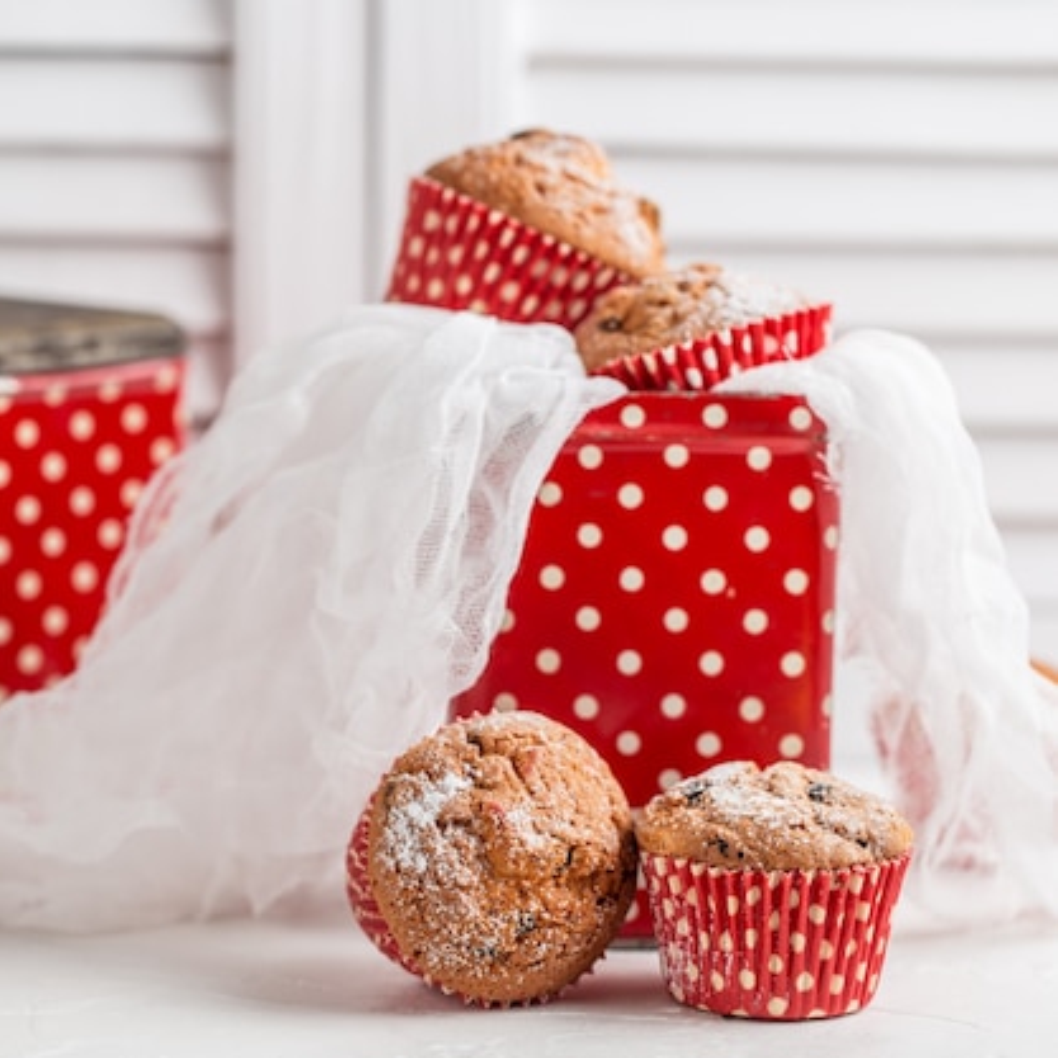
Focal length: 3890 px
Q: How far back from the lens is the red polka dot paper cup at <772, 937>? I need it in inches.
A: 37.9in
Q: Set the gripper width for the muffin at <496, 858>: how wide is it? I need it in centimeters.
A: 7.0cm
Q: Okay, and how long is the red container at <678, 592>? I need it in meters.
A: 0.144m
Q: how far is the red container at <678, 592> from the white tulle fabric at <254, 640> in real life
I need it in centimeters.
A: 12.8cm
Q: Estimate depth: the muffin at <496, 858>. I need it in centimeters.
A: 96.5cm
